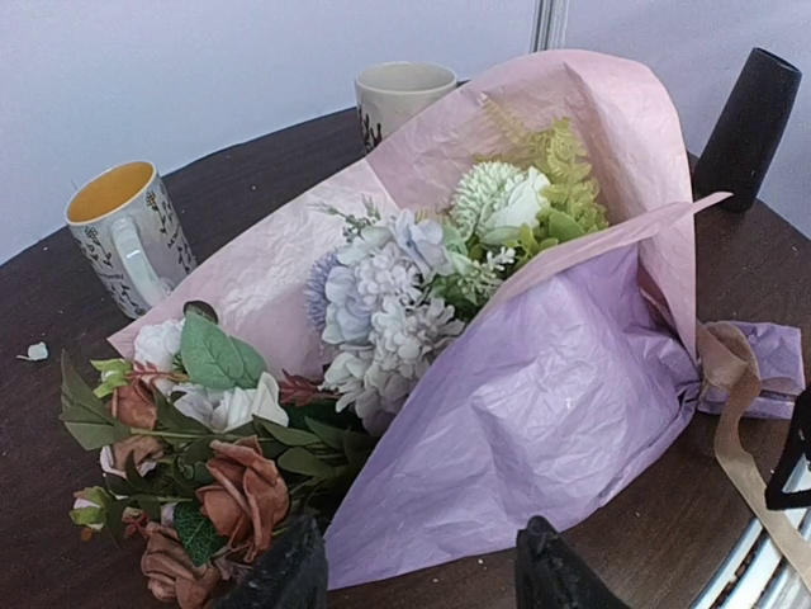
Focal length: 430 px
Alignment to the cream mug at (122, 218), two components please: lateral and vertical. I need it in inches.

Translate 8.6 inches left and 1.8 inches up.

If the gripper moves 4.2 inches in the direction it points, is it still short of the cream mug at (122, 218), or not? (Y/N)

Y.

